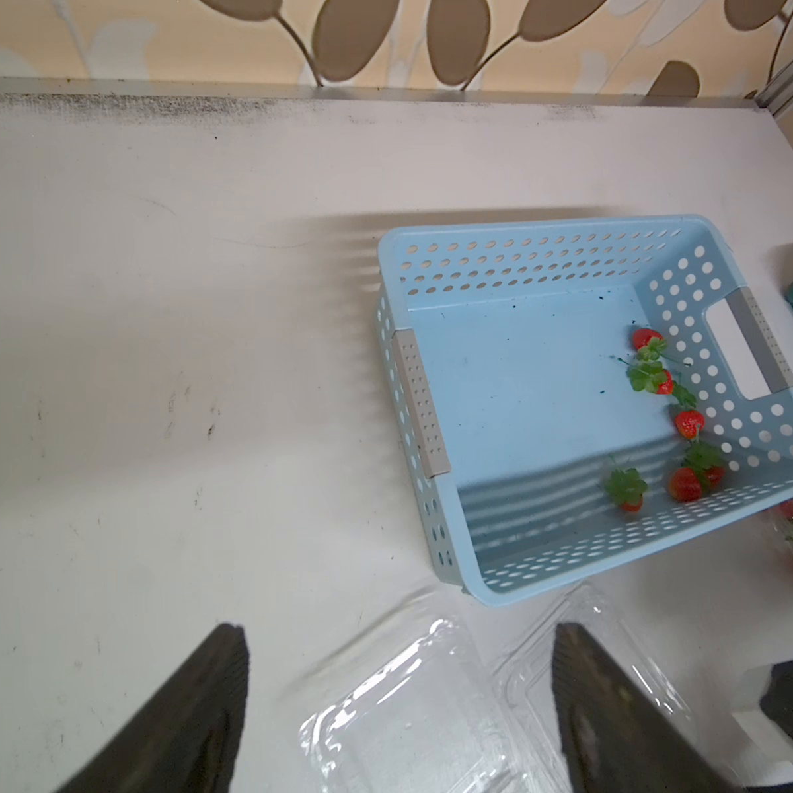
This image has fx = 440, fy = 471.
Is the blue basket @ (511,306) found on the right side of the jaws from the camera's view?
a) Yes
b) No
a
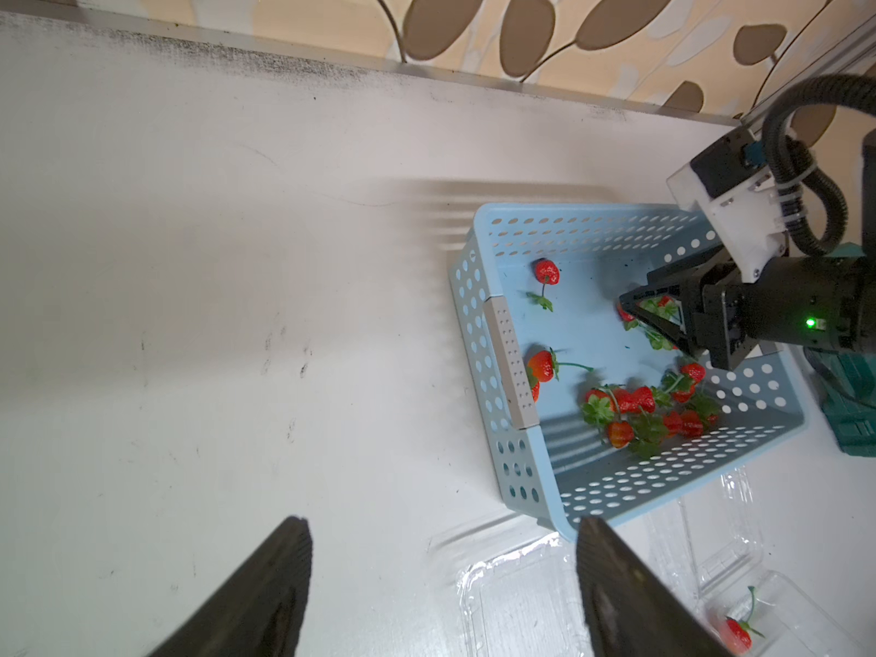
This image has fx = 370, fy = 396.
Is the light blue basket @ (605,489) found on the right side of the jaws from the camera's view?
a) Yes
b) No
a
